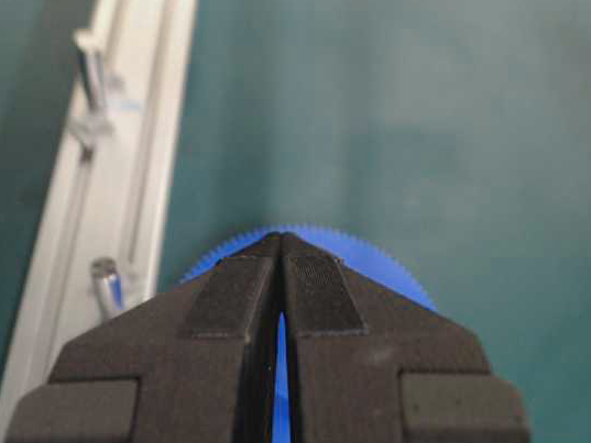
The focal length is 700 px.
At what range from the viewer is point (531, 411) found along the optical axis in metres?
0.374

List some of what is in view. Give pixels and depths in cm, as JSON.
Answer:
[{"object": "shaft", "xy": [92, 68], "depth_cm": 36.8}, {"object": "gear", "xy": [386, 272], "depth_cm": 40.0}]

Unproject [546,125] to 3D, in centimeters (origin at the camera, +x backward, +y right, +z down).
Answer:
(-49.2, 17.7, -6.8)

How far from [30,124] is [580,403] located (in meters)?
0.359

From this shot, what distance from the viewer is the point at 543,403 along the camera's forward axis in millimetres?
377

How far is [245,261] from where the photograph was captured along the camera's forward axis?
0.455ft

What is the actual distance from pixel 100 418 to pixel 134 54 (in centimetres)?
37.6

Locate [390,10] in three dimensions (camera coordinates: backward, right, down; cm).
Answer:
(-53.6, 7.3, -16.2)

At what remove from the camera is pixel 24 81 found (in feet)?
1.466

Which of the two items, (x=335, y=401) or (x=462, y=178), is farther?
(x=462, y=178)

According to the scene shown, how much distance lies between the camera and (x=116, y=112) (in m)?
0.400

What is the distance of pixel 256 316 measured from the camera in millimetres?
115

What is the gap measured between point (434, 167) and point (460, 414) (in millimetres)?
383

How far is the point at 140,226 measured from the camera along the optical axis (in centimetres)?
37.2

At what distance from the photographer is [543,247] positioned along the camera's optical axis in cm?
43.3

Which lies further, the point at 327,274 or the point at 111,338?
the point at 327,274

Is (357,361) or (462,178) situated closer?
(357,361)

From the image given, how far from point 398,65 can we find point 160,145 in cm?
19.8
